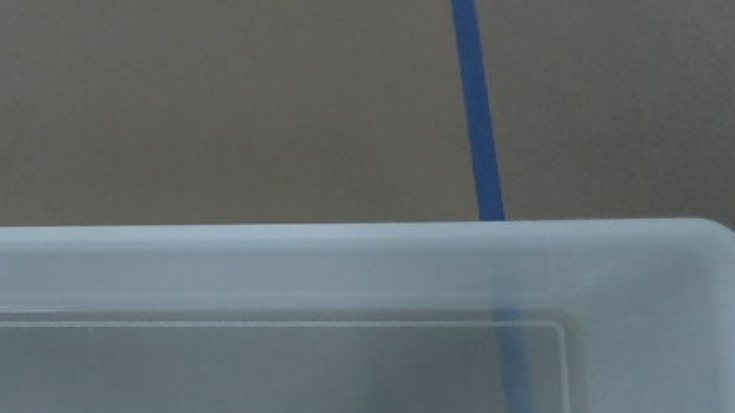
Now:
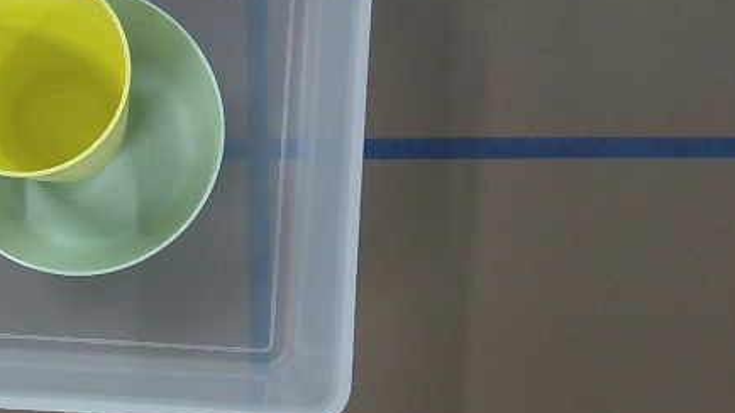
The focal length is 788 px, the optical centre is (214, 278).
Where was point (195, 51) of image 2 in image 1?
out of view
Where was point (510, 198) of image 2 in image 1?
out of view
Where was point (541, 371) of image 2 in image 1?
out of view
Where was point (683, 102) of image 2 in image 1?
out of view
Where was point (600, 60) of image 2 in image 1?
out of view
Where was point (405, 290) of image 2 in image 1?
out of view
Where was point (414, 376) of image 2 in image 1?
out of view
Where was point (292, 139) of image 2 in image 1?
out of view
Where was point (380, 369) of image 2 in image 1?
out of view
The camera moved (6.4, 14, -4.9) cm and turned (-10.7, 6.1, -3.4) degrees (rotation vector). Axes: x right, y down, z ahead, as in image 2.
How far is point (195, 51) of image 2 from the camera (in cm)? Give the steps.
Match in image 1: out of view, so can't triangulate
Estimated depth ≈ 32.5 cm
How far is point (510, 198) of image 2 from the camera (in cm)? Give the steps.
Match in image 1: out of view, so can't triangulate
Estimated depth ≈ 37.6 cm
